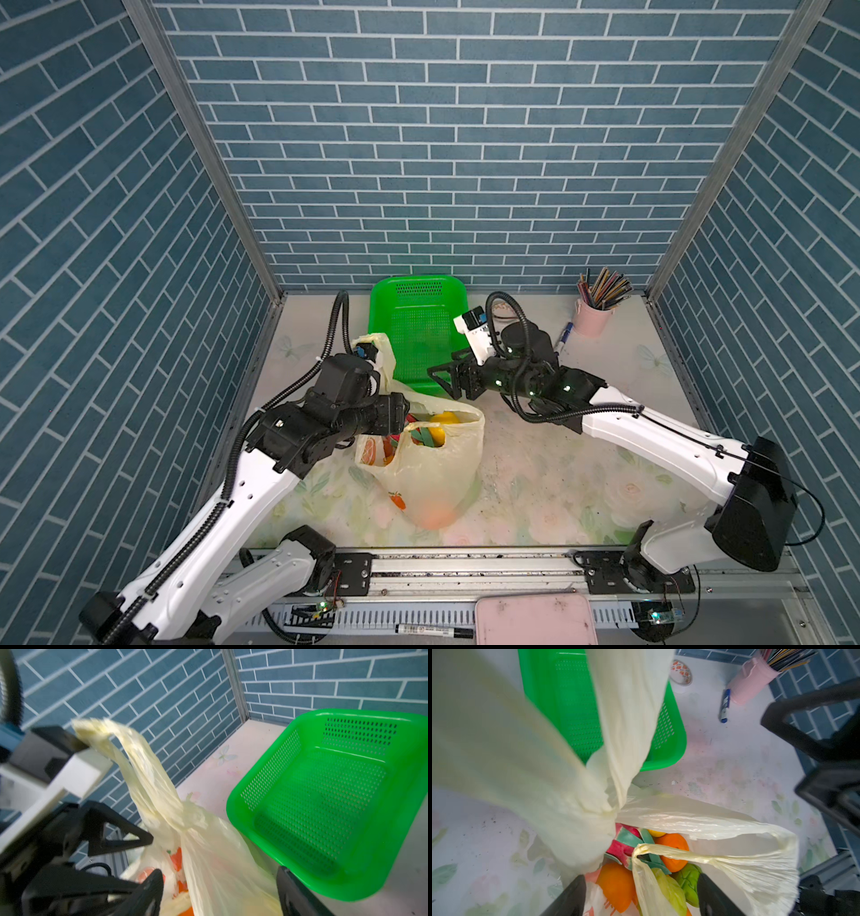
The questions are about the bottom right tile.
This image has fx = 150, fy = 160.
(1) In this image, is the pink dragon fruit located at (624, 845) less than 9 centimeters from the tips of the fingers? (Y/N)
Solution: N
